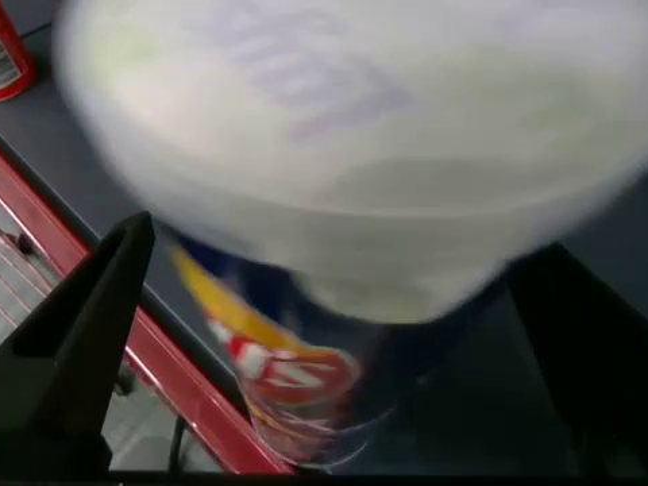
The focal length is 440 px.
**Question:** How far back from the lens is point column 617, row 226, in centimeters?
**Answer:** Around 30.2 centimeters.

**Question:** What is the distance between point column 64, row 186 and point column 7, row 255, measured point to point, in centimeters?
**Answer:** Roughly 120.9 centimeters.

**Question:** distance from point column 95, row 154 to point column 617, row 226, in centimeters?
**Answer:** Around 35.7 centimeters.

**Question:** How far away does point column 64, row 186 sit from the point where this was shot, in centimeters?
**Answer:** Looks like 28.7 centimeters.

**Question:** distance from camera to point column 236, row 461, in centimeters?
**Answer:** Roughly 22.4 centimeters from the viewpoint.

